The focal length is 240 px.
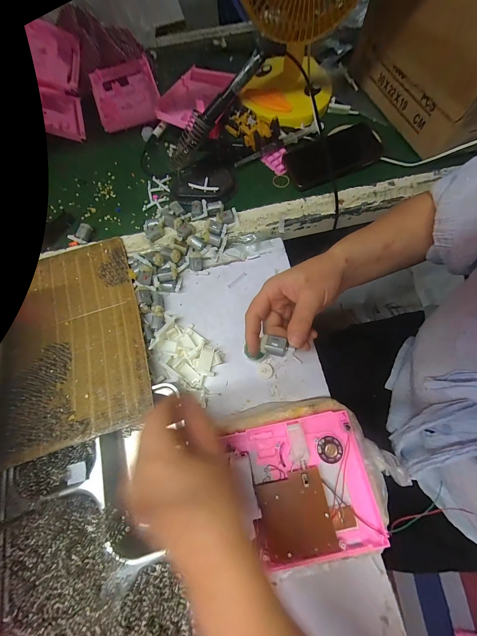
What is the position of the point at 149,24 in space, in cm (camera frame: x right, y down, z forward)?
(-21.0, -68.9, 56.3)

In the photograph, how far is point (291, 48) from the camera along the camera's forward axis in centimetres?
39.2

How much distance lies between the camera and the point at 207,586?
0.478 ft

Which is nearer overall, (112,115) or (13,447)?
(13,447)

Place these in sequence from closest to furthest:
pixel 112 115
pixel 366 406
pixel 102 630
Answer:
pixel 102 630 → pixel 366 406 → pixel 112 115

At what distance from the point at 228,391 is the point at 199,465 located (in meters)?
0.166

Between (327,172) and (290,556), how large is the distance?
0.555 m

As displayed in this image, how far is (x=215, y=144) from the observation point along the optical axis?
0.460 m

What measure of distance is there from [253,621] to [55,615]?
22.5 centimetres

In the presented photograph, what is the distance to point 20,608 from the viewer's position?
233mm

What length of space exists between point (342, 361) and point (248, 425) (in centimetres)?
22.0

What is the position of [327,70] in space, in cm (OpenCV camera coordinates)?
(19.2, -53.1, 51.5)

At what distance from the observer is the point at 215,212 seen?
0.416 meters

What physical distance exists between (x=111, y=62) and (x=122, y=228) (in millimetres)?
392

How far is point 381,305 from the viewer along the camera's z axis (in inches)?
29.53

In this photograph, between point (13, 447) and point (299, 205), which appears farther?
point (299, 205)

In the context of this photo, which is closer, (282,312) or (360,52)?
(282,312)

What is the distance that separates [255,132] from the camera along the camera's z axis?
0.430 metres

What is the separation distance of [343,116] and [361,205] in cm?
24.8

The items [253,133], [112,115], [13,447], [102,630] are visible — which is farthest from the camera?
[112,115]

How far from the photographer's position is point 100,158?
0.463 m

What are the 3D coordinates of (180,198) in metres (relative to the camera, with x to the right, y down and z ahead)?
(-0.105, -0.214, 0.429)

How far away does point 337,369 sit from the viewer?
0.417 metres
